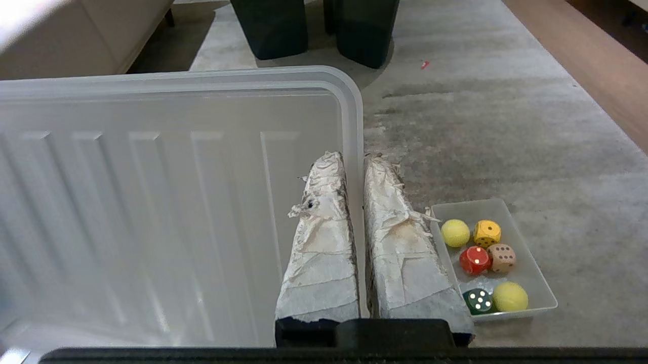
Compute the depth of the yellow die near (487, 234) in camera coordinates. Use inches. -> Approx. 30.0in.
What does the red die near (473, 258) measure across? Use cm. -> Approx. 6.5cm.
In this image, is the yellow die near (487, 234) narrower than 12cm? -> Yes.
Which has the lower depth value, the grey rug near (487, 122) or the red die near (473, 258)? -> The red die.
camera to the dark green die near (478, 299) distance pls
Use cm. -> Approx. 67.0cm.
